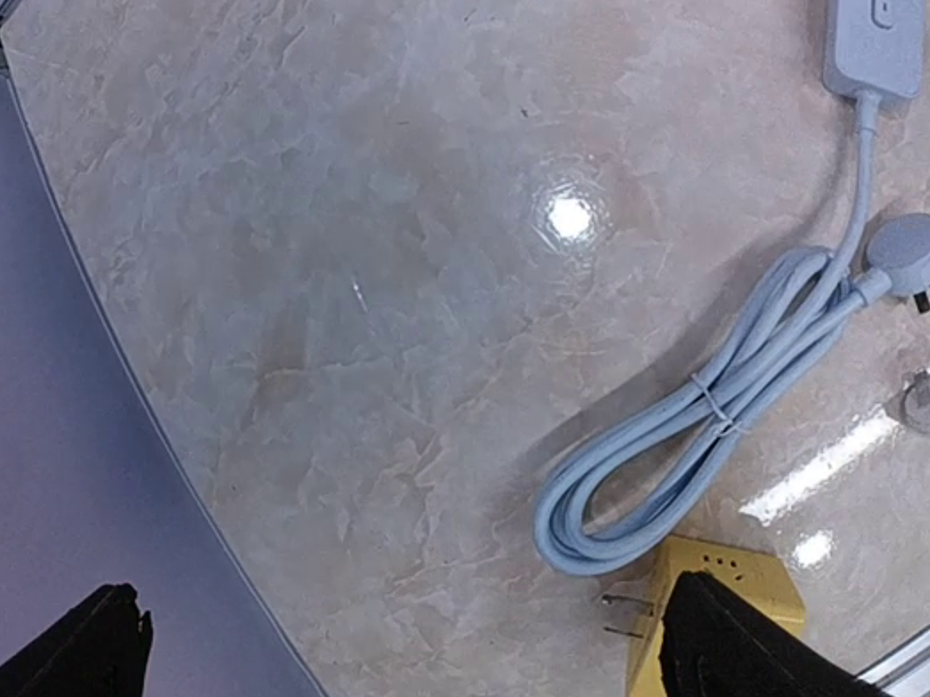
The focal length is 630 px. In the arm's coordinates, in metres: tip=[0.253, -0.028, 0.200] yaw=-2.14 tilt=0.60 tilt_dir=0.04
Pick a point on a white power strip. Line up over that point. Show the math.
White power strip: pixel (877, 15)
Spot straight below the gripper: (555, 428)
Gap right in the image ≈ 0.161 m
Gap up in the image ≈ 0.175 m
Image right, in the arm's axes = (cos(yaw), sin(yaw)) = (cos(-2.14), sin(-2.14)) = (-0.539, -0.842)
Image up, in the arm's axes = (-sin(yaw), cos(yaw)) = (0.842, -0.539)
Move = gap right × image right + gap up × image up = 0.161 × (-0.539, -0.842) + 0.175 × (0.842, -0.539) = (0.061, -0.230) m
Target = tip + move = (0.253, -0.028) + (0.061, -0.230) = (0.314, -0.258) m
Distance to move = √(0.061² + (-0.230)²) = 0.238 m
Lined up already (within 0.02 m)? 0.238 ≥ 0.02, so no
